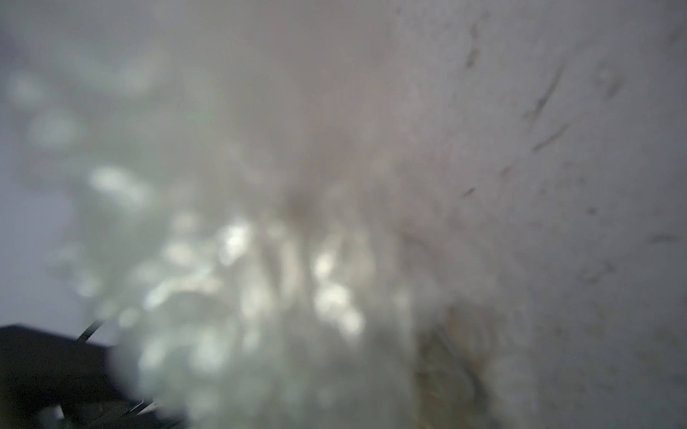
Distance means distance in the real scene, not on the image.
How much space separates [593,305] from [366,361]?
0.070 meters

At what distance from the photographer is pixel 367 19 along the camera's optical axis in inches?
2.54

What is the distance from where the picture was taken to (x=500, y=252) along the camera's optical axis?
59 mm

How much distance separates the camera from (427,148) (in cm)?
6.3

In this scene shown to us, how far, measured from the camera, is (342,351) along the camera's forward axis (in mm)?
97

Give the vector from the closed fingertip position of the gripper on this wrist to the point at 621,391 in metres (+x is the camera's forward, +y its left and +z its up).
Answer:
(-0.045, -0.059, 0.015)

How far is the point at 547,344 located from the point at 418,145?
0.180 ft

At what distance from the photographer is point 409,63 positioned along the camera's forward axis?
61 millimetres

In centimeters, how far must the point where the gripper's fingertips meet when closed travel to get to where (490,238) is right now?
6.8

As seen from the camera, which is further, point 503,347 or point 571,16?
point 503,347

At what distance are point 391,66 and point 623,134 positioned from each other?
0.048 meters

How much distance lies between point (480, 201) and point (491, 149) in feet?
0.038

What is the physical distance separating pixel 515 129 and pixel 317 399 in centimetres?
7.8

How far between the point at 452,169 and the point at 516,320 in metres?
0.039

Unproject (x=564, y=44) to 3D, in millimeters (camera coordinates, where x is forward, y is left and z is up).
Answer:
(43, -41, 28)

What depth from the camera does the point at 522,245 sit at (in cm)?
5.5

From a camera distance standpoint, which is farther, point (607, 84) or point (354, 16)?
point (354, 16)

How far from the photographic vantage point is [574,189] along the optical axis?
0.047m

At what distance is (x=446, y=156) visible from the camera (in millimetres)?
61

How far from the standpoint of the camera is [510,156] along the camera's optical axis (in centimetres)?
5.2

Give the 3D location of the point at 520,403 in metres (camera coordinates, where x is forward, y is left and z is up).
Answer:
(0.065, -0.049, -0.048)

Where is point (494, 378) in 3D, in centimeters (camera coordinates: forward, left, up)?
(6.8, -4.4, -4.4)
